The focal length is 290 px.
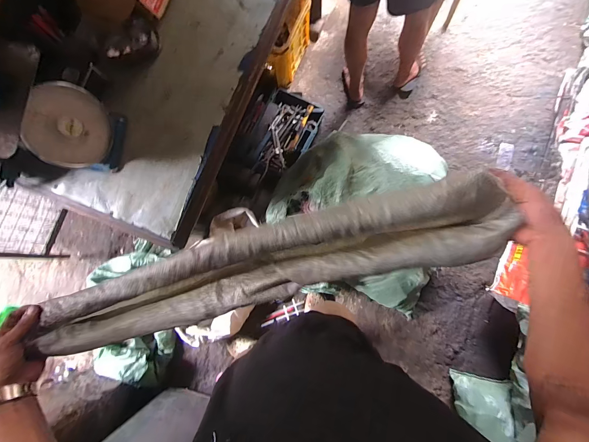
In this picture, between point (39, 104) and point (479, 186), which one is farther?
point (39, 104)

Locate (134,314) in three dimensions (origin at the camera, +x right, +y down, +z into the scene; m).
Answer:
(-0.293, 0.171, 0.534)

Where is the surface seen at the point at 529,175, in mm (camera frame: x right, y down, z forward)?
(1173, -227, 1459)

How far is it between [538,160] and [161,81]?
172.6cm

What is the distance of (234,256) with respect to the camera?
50.2 cm

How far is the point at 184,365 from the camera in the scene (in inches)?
56.15

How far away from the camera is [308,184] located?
128.1 cm

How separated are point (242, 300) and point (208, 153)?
0.46 m

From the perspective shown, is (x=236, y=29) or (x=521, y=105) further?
(x=521, y=105)

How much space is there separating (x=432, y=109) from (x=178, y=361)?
1848 millimetres

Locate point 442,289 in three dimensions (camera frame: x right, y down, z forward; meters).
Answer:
(0.723, 0.331, 1.424)

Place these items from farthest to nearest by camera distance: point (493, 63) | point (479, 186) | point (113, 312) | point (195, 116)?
point (493, 63) → point (195, 116) → point (113, 312) → point (479, 186)

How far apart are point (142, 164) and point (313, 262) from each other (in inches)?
23.23

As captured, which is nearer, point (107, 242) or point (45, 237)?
point (45, 237)

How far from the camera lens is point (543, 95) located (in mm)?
1518

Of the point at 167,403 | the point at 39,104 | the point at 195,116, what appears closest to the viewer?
the point at 39,104

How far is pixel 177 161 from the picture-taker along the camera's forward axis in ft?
2.74

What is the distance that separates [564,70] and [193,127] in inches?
75.95

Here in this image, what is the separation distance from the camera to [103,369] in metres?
1.29

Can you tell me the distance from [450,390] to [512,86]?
62.32 inches

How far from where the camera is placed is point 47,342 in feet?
1.63

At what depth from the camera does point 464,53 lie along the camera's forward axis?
63.87 inches

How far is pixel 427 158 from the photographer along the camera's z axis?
4.146 feet
